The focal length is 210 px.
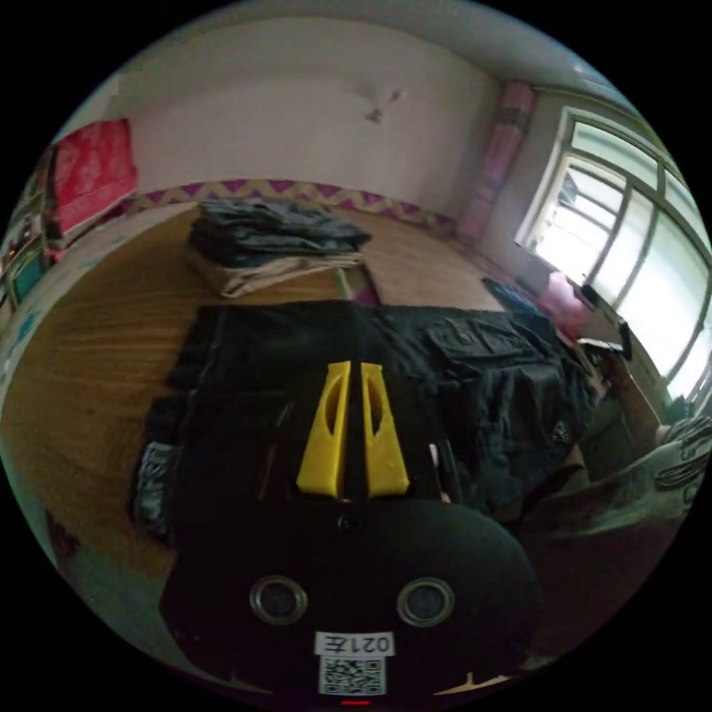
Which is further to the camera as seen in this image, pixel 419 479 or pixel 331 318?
pixel 331 318

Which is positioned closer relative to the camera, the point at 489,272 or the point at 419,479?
the point at 419,479

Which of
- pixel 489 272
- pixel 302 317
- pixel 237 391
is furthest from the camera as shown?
pixel 489 272

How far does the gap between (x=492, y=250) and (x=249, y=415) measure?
2360 millimetres

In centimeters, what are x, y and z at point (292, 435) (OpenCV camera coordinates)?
(-2.6, 2.9, 7.6)

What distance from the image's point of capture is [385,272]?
609 millimetres

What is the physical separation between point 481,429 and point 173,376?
0.425 metres

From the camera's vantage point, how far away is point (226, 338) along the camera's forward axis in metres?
0.267

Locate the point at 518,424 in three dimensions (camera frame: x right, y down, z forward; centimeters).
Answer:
(29.2, 11.6, 30.8)

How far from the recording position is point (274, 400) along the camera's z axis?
234mm

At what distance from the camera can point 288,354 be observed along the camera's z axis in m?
0.284

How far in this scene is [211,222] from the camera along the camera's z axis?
0.258m

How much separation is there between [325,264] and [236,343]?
32.5 centimetres

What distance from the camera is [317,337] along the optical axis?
32.0cm

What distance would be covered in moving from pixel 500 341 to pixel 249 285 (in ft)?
2.062

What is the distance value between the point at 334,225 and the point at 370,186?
1.741m

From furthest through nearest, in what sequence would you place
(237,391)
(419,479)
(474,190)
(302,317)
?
(474,190), (302,317), (237,391), (419,479)

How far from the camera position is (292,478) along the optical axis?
0.062 m

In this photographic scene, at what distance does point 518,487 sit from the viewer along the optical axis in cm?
23.5

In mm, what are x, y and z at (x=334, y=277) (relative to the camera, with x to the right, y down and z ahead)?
(-59, -196, 469)

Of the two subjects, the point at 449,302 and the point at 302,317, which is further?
the point at 449,302

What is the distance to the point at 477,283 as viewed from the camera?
86.5cm

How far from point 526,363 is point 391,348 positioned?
416 millimetres
